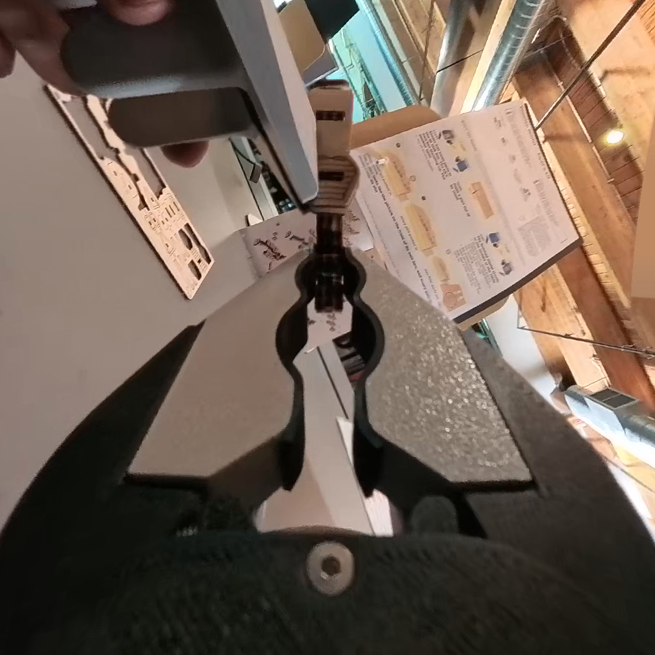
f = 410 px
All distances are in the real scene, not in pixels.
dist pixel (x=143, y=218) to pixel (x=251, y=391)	26.3 cm.
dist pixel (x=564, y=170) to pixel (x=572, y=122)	49.6 cm.
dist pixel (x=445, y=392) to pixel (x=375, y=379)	1.4 cm.
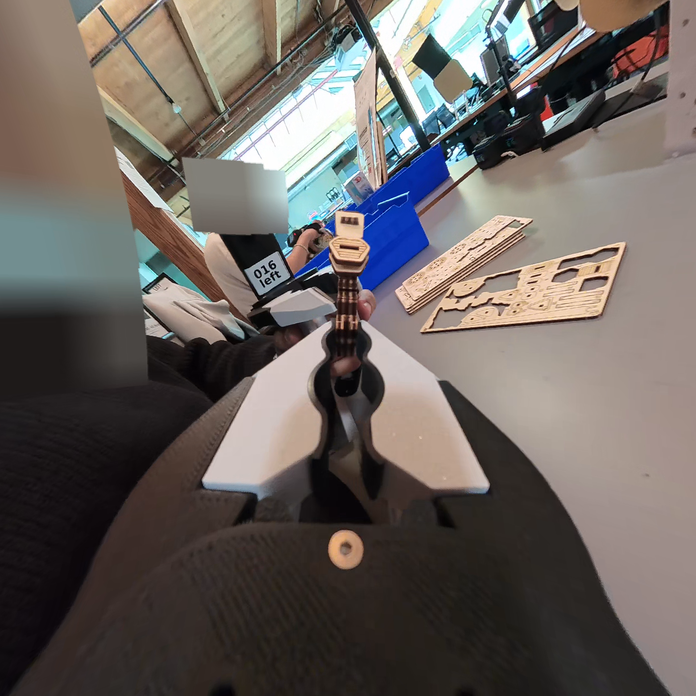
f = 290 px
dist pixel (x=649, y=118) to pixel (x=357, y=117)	123.5 cm.
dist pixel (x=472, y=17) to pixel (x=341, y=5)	218.6 cm.
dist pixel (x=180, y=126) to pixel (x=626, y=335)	657.8 cm.
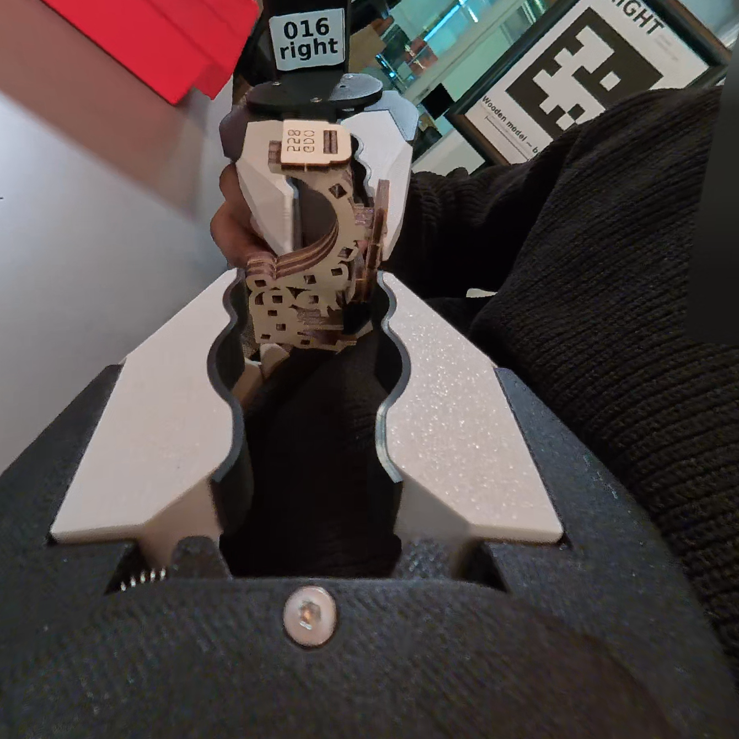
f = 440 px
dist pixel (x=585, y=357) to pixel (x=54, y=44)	36.2 cm.
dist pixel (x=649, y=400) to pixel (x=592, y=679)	17.7 cm.
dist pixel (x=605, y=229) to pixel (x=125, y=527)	28.4 cm.
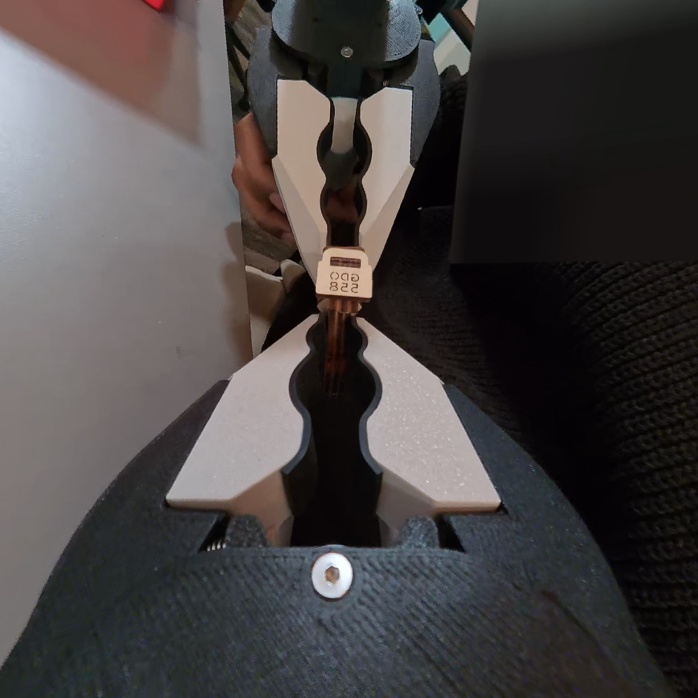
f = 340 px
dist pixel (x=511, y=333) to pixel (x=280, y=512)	17.9 cm.
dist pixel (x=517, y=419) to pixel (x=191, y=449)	16.5 cm.
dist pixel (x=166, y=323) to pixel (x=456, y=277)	19.6 cm.
